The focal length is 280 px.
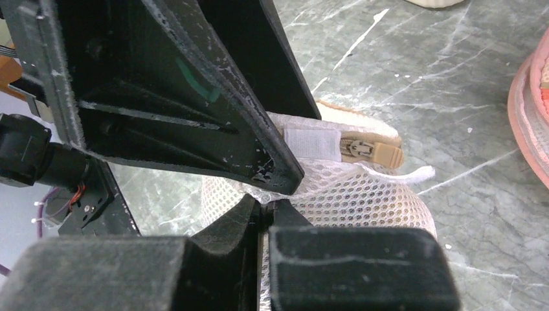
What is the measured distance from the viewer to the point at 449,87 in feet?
0.916

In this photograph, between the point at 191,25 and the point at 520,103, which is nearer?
the point at 191,25

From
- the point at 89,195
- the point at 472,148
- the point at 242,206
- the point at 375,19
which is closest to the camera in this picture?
the point at 242,206

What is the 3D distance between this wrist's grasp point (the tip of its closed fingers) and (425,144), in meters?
0.192

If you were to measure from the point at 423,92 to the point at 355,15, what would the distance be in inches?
5.69

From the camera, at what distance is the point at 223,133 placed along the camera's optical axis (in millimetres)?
103

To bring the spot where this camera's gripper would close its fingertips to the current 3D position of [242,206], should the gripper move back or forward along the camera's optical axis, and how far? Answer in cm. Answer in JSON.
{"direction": "back", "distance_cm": 4.3}

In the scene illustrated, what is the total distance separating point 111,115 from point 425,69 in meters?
0.301

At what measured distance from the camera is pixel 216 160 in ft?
0.367

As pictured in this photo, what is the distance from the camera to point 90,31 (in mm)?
77

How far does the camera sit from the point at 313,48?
0.371 metres

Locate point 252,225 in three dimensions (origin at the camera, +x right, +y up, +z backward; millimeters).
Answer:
(-8, -22, -88)

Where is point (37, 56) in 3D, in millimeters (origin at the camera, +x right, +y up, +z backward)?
(-66, 27, -76)

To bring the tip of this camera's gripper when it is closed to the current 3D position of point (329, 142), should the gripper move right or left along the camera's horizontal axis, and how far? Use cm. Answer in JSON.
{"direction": "right", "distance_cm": 2.7}

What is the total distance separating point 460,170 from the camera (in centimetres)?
24.9

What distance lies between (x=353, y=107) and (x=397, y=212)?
202mm

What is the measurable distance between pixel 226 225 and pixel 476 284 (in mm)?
229

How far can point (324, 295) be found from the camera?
0.030 metres

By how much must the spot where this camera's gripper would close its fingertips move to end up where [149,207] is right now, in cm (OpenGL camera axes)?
(-17.6, -5.5, -24.3)

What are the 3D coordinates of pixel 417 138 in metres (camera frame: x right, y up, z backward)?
(0.136, 0.015, -0.274)

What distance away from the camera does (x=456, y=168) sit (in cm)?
25.1

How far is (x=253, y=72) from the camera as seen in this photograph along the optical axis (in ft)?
0.415

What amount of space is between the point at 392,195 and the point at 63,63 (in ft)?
0.430

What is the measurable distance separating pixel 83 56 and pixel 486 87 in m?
0.316

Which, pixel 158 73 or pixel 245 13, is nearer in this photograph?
pixel 158 73

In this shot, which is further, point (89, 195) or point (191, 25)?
point (89, 195)

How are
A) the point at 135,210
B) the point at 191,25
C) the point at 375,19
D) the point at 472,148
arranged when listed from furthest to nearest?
the point at 135,210 > the point at 375,19 > the point at 472,148 > the point at 191,25
